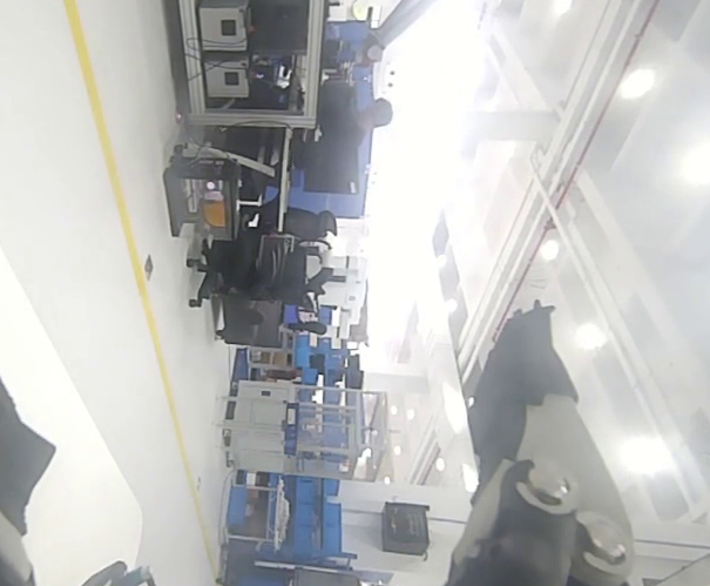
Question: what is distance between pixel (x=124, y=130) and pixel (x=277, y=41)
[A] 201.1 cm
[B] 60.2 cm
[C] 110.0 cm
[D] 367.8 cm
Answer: C

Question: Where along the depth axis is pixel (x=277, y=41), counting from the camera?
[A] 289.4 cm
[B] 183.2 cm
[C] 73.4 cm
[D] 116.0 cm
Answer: A

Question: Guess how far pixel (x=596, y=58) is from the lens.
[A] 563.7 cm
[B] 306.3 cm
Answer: A

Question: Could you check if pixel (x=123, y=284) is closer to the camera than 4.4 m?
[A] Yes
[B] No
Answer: A

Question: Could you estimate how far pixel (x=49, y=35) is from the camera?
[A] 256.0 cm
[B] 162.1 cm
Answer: B

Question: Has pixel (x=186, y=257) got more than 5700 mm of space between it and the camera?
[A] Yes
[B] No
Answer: B

